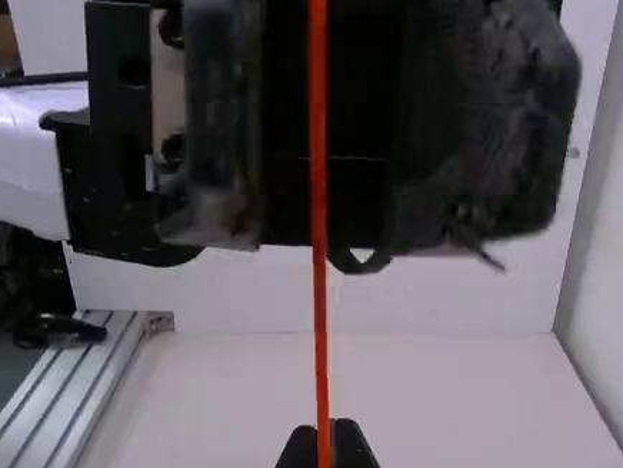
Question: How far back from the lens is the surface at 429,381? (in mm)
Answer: about 802 mm

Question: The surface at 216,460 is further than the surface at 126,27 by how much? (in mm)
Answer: about 554 mm

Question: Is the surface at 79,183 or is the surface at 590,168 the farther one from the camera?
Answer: the surface at 590,168

